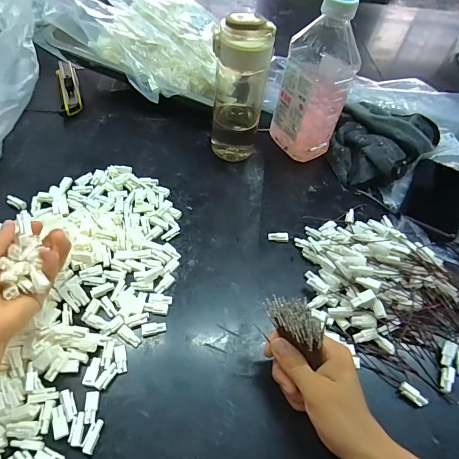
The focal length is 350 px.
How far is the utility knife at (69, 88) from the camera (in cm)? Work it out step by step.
Edge pixels: (63, 60), (74, 115)
True size parallel to the image plane ≈ 9.5 cm
Size in pixels = sqrt((74 - 63)^2 + (115 - 60)^2) = 56 px
Distance = focal length * true size / size in pixels = 350 * 9.5 / 56 = 59.4 cm
